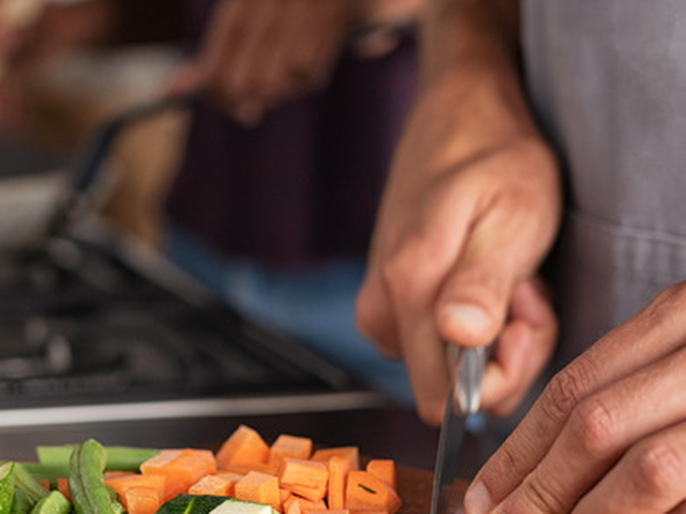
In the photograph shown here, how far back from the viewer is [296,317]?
2.07m

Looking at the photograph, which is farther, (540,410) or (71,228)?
(71,228)

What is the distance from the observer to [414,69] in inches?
79.3

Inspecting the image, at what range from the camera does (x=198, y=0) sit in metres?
2.26

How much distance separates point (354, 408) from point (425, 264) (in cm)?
18

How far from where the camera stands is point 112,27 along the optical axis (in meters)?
2.40

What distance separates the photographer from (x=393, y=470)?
0.98 metres

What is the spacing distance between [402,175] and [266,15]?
0.66 meters

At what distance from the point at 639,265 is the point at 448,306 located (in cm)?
19

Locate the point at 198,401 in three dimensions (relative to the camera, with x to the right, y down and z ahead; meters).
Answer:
(-0.11, 0.11, 1.25)

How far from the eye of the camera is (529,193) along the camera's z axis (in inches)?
47.6

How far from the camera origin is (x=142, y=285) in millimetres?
1641

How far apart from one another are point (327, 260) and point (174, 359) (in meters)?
0.75

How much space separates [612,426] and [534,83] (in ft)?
1.78

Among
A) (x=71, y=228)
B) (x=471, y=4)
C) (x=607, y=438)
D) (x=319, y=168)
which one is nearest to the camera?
(x=607, y=438)

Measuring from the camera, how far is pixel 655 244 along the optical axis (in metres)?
1.16

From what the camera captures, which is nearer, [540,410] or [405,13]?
[540,410]

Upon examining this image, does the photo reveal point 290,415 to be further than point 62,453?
Yes

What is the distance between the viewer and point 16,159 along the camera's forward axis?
1.83m

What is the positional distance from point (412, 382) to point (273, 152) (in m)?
0.92

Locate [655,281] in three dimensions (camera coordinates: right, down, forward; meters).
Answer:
(0.21, 0.02, 1.16)

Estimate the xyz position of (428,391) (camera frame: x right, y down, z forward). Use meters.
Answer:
(0.06, 0.09, 1.15)

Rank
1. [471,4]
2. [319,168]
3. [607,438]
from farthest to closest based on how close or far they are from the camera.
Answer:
[319,168] > [471,4] > [607,438]
